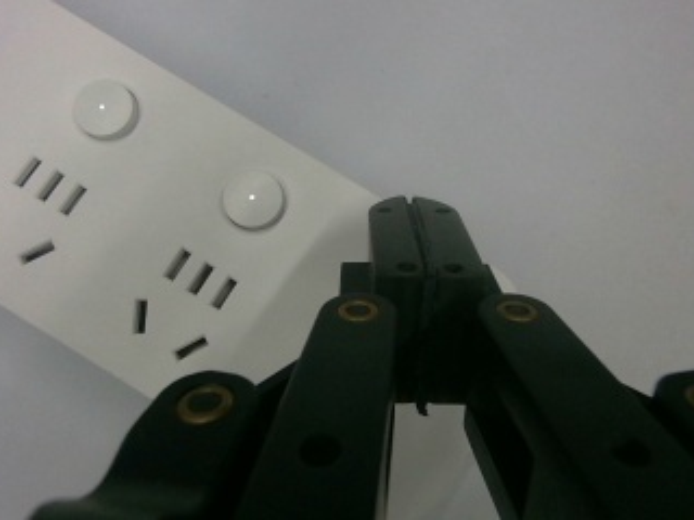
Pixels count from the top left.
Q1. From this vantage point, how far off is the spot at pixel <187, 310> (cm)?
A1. It's about 11.1 centimetres away.

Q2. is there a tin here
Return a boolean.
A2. false

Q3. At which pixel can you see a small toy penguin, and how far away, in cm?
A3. There isn't a small toy penguin in this view.

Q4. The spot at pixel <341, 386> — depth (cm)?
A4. Looks like 6.1 centimetres.

